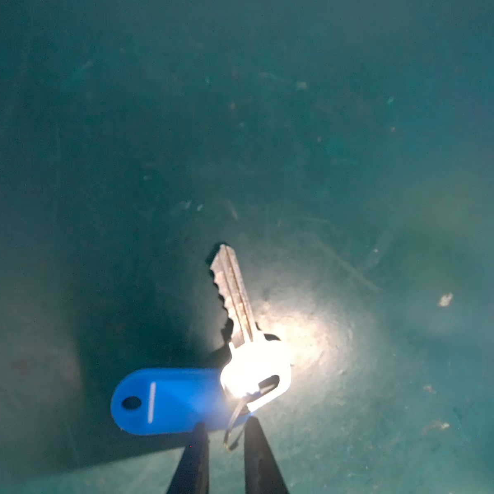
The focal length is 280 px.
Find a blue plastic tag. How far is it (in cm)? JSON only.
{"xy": [161, 402], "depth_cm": 8.3}
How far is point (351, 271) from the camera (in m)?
0.091
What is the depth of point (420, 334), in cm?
10.6
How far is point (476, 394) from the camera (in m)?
0.125
